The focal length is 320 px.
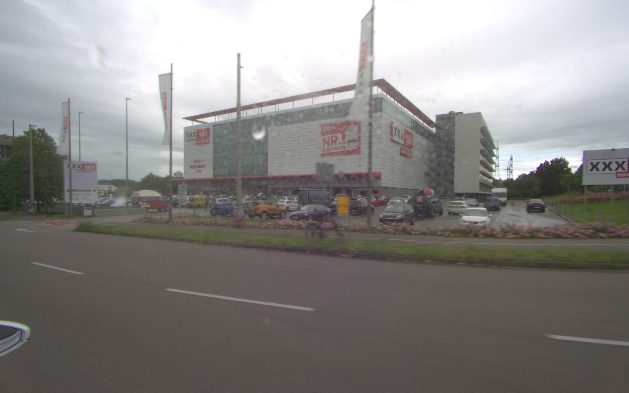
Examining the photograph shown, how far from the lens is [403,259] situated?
912 centimetres

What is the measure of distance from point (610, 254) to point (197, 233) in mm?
14729

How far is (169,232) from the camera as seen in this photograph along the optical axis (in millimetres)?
15723

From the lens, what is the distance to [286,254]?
10.2 meters

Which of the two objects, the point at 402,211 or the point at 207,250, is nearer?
the point at 207,250

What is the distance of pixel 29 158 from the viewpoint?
37.4m

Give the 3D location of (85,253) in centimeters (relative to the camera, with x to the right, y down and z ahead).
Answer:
(-743, 158, 1041)

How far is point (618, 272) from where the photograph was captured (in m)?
7.13

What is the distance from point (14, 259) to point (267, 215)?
20.9 meters

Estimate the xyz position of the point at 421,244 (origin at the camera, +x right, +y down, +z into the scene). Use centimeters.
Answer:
(374, 142, 1131)

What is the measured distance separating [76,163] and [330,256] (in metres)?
35.6

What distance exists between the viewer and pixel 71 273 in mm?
7313

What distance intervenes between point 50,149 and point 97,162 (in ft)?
32.2

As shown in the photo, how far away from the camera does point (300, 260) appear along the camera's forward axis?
9.24 meters

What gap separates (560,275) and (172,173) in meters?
23.2

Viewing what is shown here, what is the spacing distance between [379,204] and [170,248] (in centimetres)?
4407

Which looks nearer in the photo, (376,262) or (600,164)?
(376,262)

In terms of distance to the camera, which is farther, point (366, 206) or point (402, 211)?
point (402, 211)

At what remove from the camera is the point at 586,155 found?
4061cm

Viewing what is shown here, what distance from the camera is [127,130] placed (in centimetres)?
3957

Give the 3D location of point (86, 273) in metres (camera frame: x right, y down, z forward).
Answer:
(-5.21, 1.55, 7.35)

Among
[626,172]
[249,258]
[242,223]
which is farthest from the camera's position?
[626,172]

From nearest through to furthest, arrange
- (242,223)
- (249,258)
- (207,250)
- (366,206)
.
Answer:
(249,258) < (207,250) < (366,206) < (242,223)
